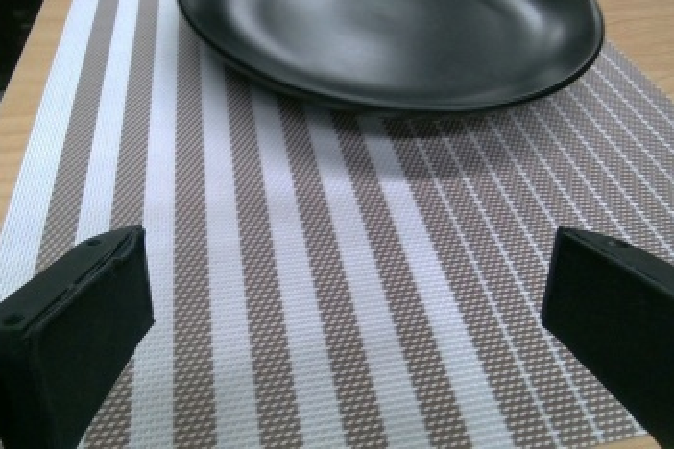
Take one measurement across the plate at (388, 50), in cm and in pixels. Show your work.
Real size ~ 16.8 cm
Edges: (216, 51), (598, 51)
Size in pixels = 598 - 216 = 382 px
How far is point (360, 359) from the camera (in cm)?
12.5
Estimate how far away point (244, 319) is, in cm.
13.1
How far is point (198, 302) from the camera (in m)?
0.134
